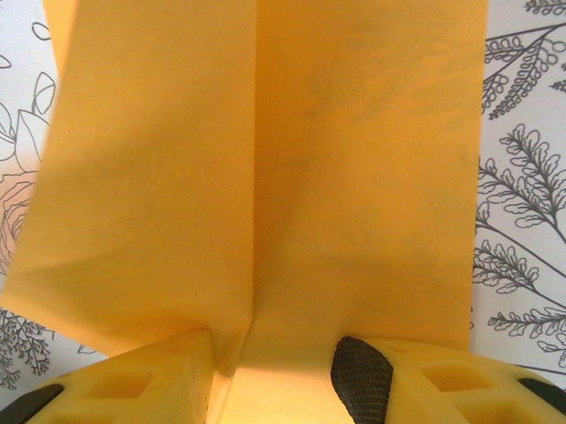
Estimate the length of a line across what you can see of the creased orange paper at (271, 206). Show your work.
Actual span ≈ 11.0 cm
Edges: (35, 193), (472, 218)
Span in the image = √((472 - 35)² + (218 - 193)²) = 438 px
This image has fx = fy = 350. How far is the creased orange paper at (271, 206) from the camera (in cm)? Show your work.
Depth = focal length · actual span / span in the image = 350 · 11.0 / 438 = 8.8 cm
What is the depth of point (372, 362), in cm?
7.9
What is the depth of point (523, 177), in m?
0.071
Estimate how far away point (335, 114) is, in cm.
7.5
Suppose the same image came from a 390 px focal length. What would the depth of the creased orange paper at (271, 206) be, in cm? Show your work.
Depth = focal length · actual span / span in the image = 390 · 11.0 / 438 = 9.8 cm
